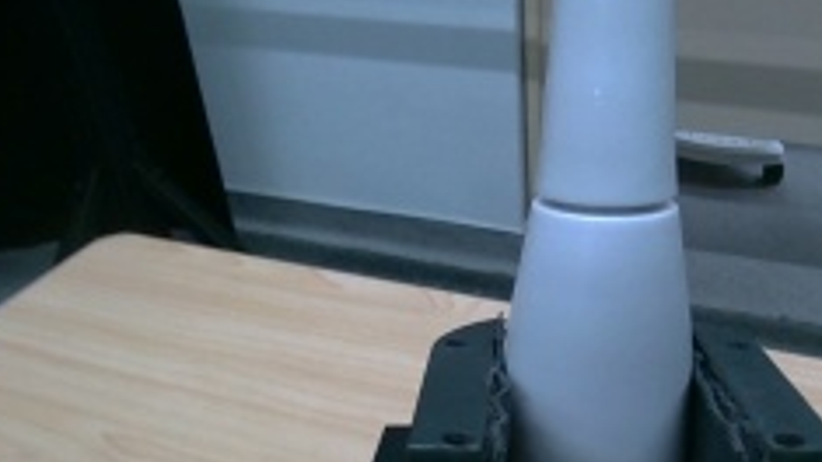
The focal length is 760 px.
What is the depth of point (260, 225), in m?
1.587
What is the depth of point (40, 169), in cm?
143.1
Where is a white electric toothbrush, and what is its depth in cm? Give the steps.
Pixel: (596, 425)
Edge pixels: (509, 334), (690, 338)
Size in pixels = sqrt((690 - 509)**2 + (338 - 334)**2) = 181 px
Actual size ~ 2.1 cm
Distance = focal length * actual size / size in pixels = 760 * 2.1 / 181 = 8.8 cm
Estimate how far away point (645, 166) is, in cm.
8.0
